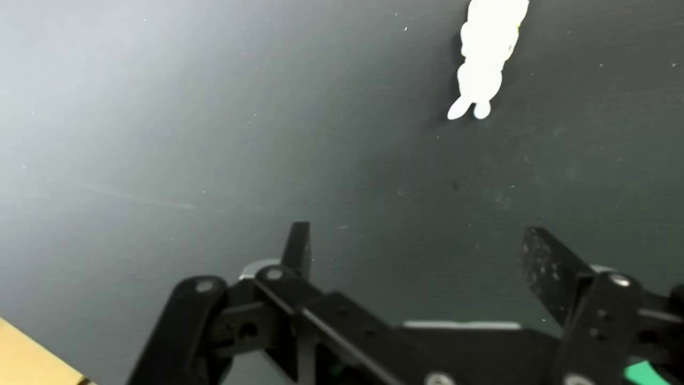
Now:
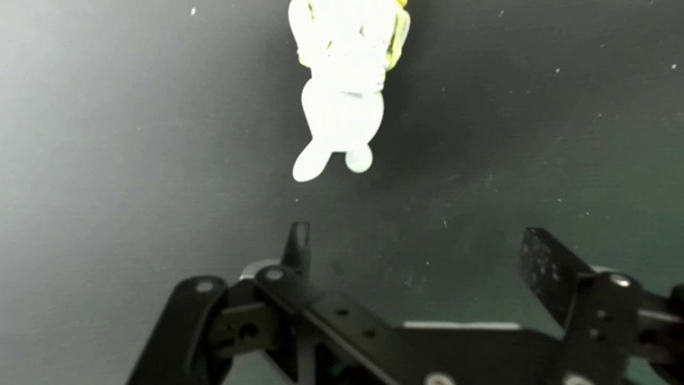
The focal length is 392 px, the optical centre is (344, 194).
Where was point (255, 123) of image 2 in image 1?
[424, 89]
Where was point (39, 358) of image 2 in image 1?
[263, 233]
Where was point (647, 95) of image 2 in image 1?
[658, 82]
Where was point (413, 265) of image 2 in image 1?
[502, 188]
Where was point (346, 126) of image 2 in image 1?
[482, 88]
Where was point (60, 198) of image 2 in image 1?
[309, 127]
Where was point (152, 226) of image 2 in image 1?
[352, 148]
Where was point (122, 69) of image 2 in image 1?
[363, 57]
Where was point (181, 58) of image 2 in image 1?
[394, 52]
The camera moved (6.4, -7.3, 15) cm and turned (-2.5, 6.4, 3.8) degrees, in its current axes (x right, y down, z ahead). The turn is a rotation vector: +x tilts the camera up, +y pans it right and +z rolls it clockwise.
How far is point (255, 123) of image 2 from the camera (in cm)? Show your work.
Match in image 1: (424, 89)
Lens distortion: small
Without the rotation = (424, 89) rotated by (2.5, -6.4, -3.8) degrees = (372, 69)
Disparity in x = 372 − 255 = 117 px
Pixels from centre = 372 − 344 = 28 px
Depth = (focal length × move right − pixels from centre × move ahead) ÷ disparity = (392 × 6.4 − 28 × 15) ÷ 117 = (2508.8 − 420) ÷ 117 = 2088.8 ÷ 117 = 17.9 cm
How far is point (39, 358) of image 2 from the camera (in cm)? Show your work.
Match in image 1: (263, 233)
Lens distortion: small
Without the rotation = (263, 233) rotated by (2.5, -6.4, -3.8) degrees = (219, 224)
Disparity in x = 219 − 39 = 180 px
Pixels from centre = 219 − 344 = -125 px
Depth = (focal length × move right − pixels from centre × move ahead) ÷ disparity = (392 × 6.4 − (-125) × 15) ÷ 180 = (2508.8 − (-1875)) ÷ 180 = 4383.8 ÷ 180 = 24.4 cm
